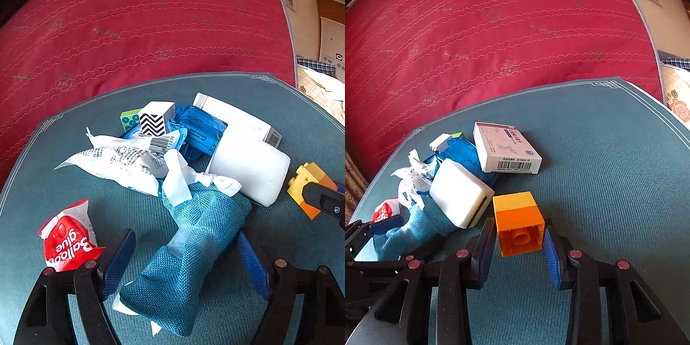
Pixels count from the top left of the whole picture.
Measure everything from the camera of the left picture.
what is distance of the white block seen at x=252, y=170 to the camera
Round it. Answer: Its depth is about 0.11 m.
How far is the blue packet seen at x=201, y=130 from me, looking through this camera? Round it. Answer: 0.15 m or so.
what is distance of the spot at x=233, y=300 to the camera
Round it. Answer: 0.08 m, roughly.
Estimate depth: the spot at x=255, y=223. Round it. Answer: 0.12 m or so.
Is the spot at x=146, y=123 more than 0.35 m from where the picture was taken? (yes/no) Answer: no
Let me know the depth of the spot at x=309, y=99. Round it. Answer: 0.30 m, roughly.
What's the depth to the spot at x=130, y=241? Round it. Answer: Somewhere near 0.10 m.
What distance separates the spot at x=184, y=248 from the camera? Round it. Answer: Maybe 0.08 m.
